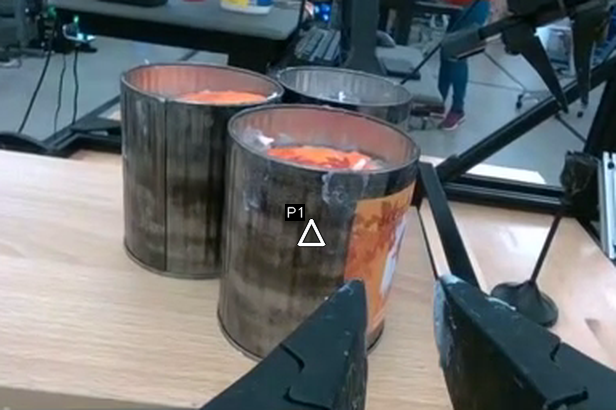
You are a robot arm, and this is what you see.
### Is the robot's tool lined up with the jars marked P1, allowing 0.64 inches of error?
no

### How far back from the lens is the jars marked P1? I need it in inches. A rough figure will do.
7

